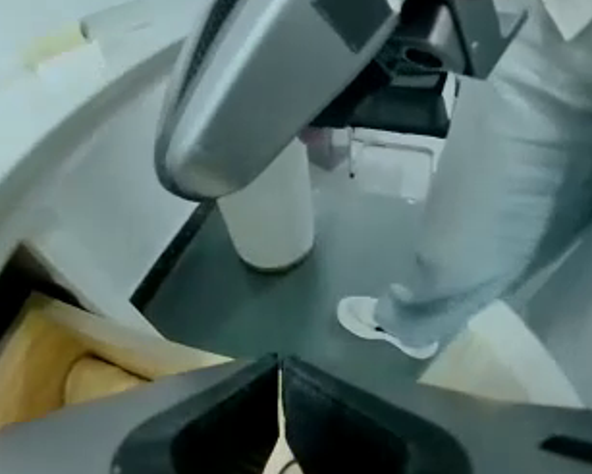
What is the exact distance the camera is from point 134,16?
36.8 centimetres

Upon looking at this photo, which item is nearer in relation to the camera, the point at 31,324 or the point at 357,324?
the point at 31,324

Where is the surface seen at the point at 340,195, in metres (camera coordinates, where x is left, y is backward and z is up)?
(-0.185, -1.186, 0.170)

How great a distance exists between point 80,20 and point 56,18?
0.210 feet

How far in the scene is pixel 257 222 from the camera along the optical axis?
0.822m

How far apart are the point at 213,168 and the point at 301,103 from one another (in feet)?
0.118

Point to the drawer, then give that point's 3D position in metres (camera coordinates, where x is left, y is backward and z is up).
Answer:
(27, 368), at (0.216, -0.174, -0.115)

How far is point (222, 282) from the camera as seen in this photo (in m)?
0.975

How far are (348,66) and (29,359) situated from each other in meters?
0.297

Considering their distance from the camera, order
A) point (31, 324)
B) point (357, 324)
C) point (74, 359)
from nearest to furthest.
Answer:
point (31, 324), point (74, 359), point (357, 324)

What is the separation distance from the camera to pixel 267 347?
2.697 feet

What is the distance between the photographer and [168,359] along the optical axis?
17.0cm

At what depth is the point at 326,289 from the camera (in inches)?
36.34

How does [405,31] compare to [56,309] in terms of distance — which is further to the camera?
[56,309]

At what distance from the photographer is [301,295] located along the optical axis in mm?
916

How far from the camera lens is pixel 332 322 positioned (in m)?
0.854

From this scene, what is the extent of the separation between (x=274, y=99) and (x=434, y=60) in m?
0.084

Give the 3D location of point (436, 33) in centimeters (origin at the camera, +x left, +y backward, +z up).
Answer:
(-6.1, -9.9, 8.4)
